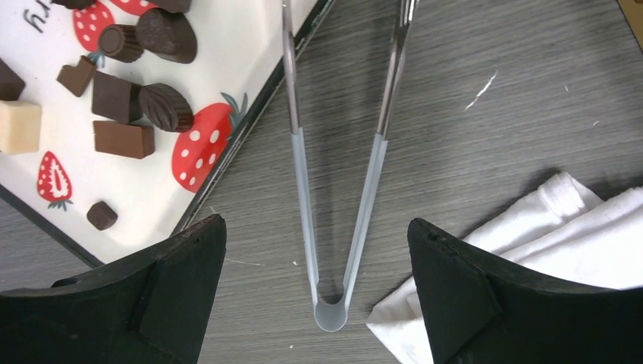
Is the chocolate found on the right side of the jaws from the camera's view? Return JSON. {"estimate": false}
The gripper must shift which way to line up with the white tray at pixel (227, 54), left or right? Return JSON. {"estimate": "left"}
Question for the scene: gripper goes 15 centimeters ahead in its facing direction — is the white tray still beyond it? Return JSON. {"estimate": false}
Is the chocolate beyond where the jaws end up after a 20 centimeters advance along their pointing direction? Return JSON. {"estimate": false}
